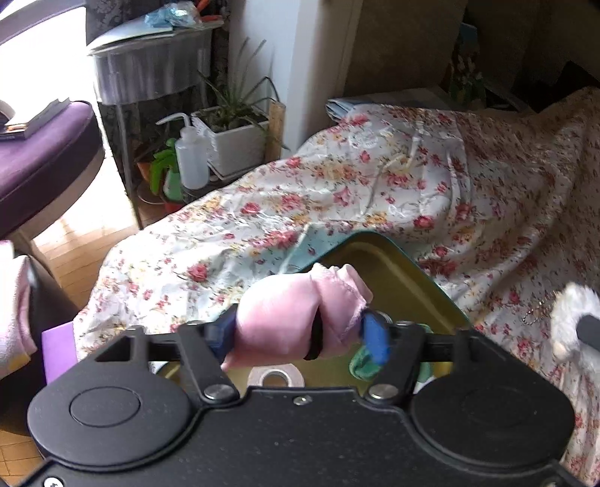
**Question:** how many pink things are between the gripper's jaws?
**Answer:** there's just one.

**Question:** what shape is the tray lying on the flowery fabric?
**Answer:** rectangular with rounded corners

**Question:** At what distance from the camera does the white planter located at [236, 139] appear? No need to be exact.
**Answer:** Approx. 20 inches

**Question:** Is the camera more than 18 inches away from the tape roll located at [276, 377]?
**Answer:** No

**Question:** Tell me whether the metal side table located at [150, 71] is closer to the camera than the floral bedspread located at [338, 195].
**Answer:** No

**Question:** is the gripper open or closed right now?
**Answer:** partly open, closed around something soft

